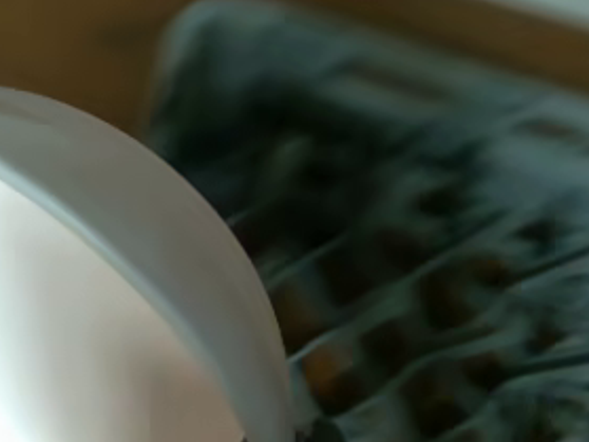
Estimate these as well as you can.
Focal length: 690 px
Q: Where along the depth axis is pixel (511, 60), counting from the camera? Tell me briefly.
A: Somewhere near 0.446 meters.
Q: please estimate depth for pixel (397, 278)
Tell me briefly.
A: 0.363 meters.
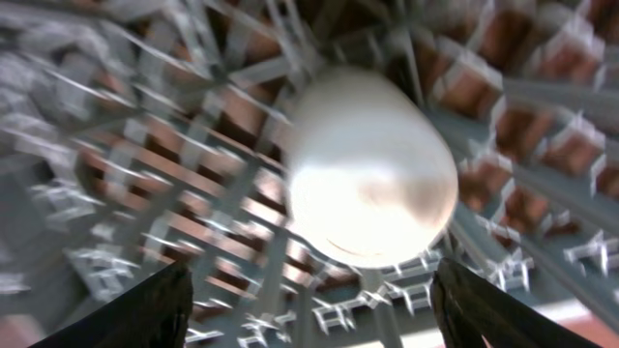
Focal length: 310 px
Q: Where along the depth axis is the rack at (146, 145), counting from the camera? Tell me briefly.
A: Somewhere near 0.212 meters.
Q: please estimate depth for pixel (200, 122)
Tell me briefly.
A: 0.198 meters.
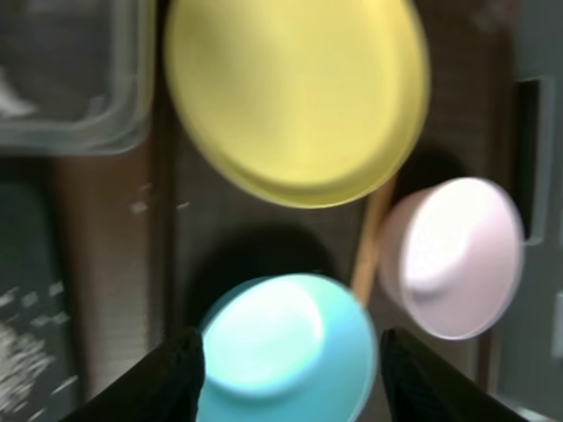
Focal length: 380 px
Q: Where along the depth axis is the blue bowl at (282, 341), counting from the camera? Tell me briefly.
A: Somewhere near 0.268 meters.
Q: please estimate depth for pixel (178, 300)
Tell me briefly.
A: 0.243 meters.
